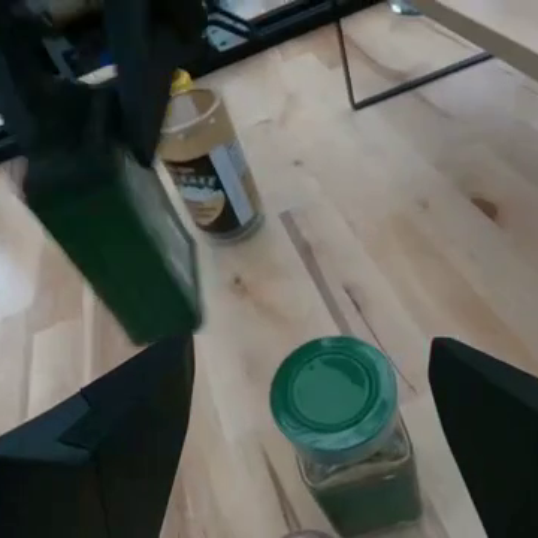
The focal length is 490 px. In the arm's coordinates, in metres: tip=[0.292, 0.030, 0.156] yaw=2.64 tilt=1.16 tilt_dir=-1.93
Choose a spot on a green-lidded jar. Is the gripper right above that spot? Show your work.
Green-lidded jar: at (342, 426)
Spot straight below the gripper: (372, 480)
Gap right in the image: about -0.005 m
Gap up in the image: about 0.012 m
Image right, in the arm's axes = (cos(yaw), sin(yaw)) = (cos(2.64), sin(2.64)) = (-0.877, 0.481)
Image up, in the arm's axes = (-sin(yaw), cos(yaw)) = (-0.481, -0.877)
Move = gap right * image right + gap up * image up = -0.005 * (-0.877, 0.481) + 0.012 * (-0.481, -0.877) = (-0.001, -0.013) m
Goal = tip + move = (0.292, 0.030) + (-0.001, -0.013) = (0.291, 0.017) m
Length of the move = sqrt((-0.001)^2 + (-0.013)^2) = 0.013 m
Lined up (within 0.02 m)? 0.013 < 0.02, so yes
